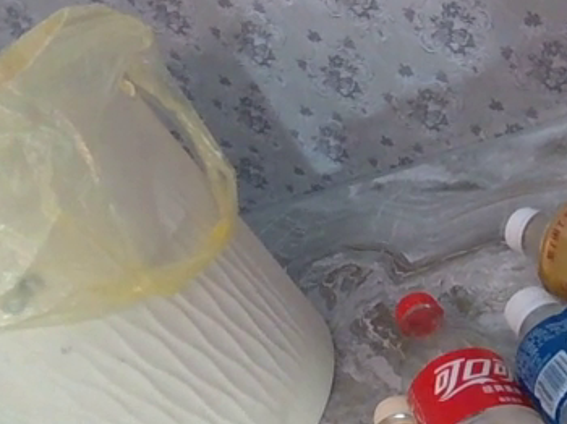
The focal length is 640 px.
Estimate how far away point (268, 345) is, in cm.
42.7
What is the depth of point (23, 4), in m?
0.63
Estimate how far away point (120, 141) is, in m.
0.31
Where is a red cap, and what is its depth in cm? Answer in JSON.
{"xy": [420, 314], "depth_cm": 42.0}
